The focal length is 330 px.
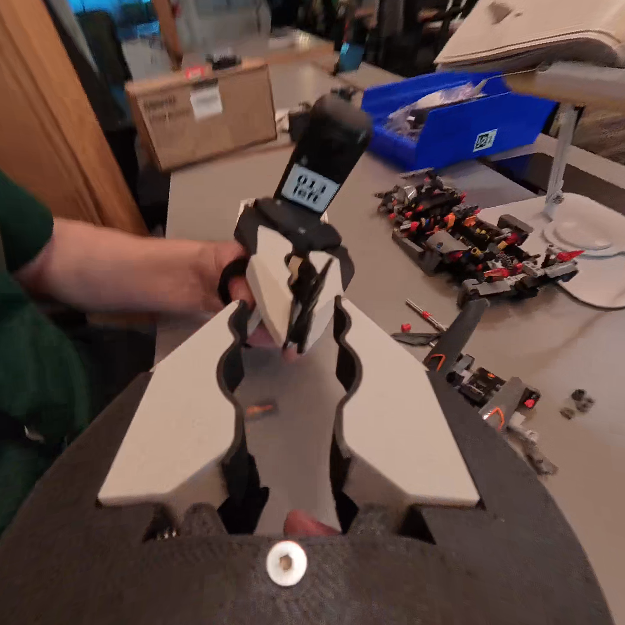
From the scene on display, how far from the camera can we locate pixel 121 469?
0.06m

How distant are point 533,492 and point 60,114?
0.80 m

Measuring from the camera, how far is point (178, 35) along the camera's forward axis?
4116 mm

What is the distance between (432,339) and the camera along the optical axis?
1.138 feet

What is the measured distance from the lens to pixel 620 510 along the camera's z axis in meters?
0.23

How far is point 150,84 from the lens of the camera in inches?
26.52

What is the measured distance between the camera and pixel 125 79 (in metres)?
4.87

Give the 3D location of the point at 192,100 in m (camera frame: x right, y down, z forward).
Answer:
(-0.248, -0.425, 0.690)

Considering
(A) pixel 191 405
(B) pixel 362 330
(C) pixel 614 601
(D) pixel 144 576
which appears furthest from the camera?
(C) pixel 614 601

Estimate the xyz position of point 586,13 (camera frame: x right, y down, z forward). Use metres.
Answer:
(0.251, -0.273, 0.346)

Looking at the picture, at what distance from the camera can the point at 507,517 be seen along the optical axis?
0.06 meters

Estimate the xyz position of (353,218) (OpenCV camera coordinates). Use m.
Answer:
(0.063, -0.144, 0.543)

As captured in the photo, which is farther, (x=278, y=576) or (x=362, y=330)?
(x=362, y=330)

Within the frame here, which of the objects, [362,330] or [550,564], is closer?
[550,564]

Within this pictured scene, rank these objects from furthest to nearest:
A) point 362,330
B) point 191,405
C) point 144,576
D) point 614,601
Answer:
point 614,601 > point 362,330 > point 191,405 > point 144,576

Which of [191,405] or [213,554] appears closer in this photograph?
[213,554]

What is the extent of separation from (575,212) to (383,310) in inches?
12.98

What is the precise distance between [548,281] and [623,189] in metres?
0.32

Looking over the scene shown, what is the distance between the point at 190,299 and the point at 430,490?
0.33 m

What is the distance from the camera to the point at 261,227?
0.774 ft

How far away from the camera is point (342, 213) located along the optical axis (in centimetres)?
55.8

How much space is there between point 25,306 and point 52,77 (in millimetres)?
491

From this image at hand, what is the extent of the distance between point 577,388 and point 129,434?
35.8 centimetres
